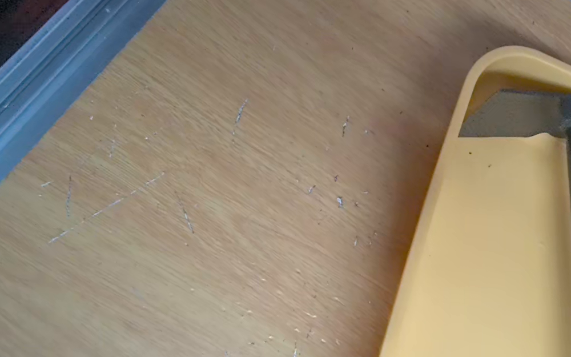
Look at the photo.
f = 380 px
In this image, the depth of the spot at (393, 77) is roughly 338 millimeters.
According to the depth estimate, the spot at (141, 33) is 348 millimeters from the camera.
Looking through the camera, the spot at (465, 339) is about 272 millimeters away.
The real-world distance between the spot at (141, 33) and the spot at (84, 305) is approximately 197 millimeters.
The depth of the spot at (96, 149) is 323 millimeters.
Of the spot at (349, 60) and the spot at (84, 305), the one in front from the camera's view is the spot at (84, 305).
